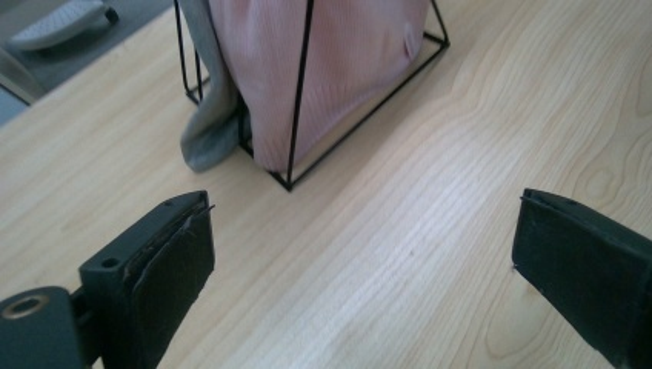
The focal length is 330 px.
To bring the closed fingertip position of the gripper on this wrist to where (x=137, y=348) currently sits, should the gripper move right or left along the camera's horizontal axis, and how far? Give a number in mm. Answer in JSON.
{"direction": "left", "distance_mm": 44}

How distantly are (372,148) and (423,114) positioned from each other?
5.0 cm

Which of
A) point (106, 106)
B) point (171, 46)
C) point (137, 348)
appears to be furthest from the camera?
point (171, 46)

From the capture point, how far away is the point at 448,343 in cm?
18.5

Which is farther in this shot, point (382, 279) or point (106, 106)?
point (106, 106)

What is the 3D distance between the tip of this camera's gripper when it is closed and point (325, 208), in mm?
126

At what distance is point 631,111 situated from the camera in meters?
0.232

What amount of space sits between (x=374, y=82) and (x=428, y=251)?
0.136 m

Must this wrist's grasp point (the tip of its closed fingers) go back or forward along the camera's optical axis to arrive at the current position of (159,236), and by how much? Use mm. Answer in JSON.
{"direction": "back", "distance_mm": 44}

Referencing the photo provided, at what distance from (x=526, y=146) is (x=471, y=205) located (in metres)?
0.061

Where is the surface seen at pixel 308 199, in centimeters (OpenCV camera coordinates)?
(-1.3, 1.1, 24.4)

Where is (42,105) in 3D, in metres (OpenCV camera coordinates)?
(-0.309, -0.086, 0.360)

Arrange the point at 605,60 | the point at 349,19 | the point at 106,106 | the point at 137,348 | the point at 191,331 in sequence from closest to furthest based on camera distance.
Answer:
the point at 137,348 < the point at 349,19 < the point at 191,331 < the point at 605,60 < the point at 106,106

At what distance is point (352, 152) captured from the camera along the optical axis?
0.256 meters

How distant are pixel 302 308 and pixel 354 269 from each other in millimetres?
41

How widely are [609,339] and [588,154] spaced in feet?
0.659

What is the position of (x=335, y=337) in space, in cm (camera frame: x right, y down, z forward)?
(0.5, 9.0, 19.7)

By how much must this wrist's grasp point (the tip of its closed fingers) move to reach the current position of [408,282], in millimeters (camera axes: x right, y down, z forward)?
(40, 52, 91)

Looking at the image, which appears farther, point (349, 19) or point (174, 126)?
point (174, 126)

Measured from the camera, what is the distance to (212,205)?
0.842ft

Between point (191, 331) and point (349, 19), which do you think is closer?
point (349, 19)

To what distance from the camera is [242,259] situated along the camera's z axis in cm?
23.2

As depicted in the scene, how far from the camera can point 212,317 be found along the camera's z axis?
21.6cm

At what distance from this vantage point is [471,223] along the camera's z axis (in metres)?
0.214

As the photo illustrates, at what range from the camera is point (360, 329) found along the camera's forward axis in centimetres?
19.6

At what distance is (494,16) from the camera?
0.300 meters

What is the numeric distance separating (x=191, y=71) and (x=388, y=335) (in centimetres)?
30.6
